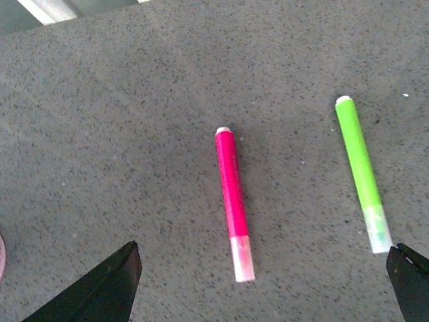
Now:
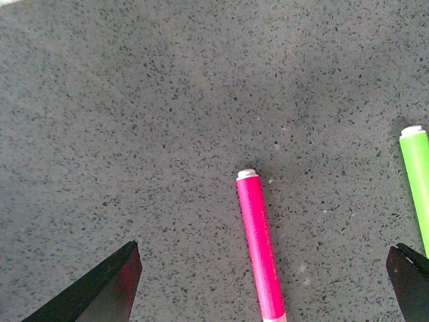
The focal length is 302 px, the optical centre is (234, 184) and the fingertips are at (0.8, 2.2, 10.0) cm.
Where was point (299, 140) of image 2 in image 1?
[263, 110]
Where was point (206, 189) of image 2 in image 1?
[193, 145]
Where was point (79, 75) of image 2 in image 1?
[106, 67]
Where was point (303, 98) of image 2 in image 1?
[267, 82]
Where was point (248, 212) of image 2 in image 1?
[222, 156]
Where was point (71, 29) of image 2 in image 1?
[104, 37]
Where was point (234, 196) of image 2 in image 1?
[214, 150]
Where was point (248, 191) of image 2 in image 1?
[223, 141]
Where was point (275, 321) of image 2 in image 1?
[238, 238]
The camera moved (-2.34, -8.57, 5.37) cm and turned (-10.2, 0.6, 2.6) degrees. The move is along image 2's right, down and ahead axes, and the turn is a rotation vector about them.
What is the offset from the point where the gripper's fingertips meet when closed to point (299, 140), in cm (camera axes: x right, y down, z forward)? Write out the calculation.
Same point in image 1: (263, 110)
Lens distortion: small
Corrected for the turn = (263, 110) rotated by (10.2, -0.6, -2.6) degrees = (257, 49)
Disparity in y = 49 - 140 = -91 px
Pixels from centre = 49 - 184 = -135 px
Depth = (focal length * move down - pixels from centre * move ahead) / disparity = (302 * (-8.57) - (-135) * 5.37) / (-91) = (-2588.14 - (-724.95)) / (-91) = -1863.19 / (-91) = 20.5 cm
Right of the camera = (x - centre x) * depth / focal length = (299 - 234) * 20.5 / 302 = 4.4 cm
Down from the camera = (y - centre y) * depth / focal length = (140 - 184) * 20.5 / 302 = -3.0 cm
Offset = (right, down, depth) - fingertips = (4.4, -3.0, 20.5) - (0.8, 2.2, 10.0) = (3.6, -5.2, 10.5) cm
Would the fingertips close on that exact spot? no
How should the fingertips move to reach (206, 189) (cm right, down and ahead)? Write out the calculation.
Same point in image 1: (193, 145)
Lens distortion: small
Corrected for the turn = (193, 145) rotated by (10.2, -0.6, -2.6) degrees = (185, 90)
Disparity in y = 90 - 189 = -99 px
Pixels from centre = 90 - 184 = -94 px
Depth = (focal length * move down - pixels from centre * move ahead) / disparity = (302 * (-8.57) - (-94) * 5.37) / (-99) = (-2588.14 - (-504.78)) / (-99) = -2083.36 / (-99) = 21.0 cm
Right of the camera = (x - centre x) * depth / focal length = (206 - 234) * 21.0 / 302 = -1.9 cm
Down from the camera = (y - centre y) * depth / focal length = (189 - 184) * 21.0 / 302 = 0.3 cm
Offset = (right, down, depth) - fingertips = (-1.9, 0.3, 21.0) - (0.8, 2.2, 10.0) = (-2.7, -1.9, 11.0) cm
Would the fingertips close on that exact spot? no
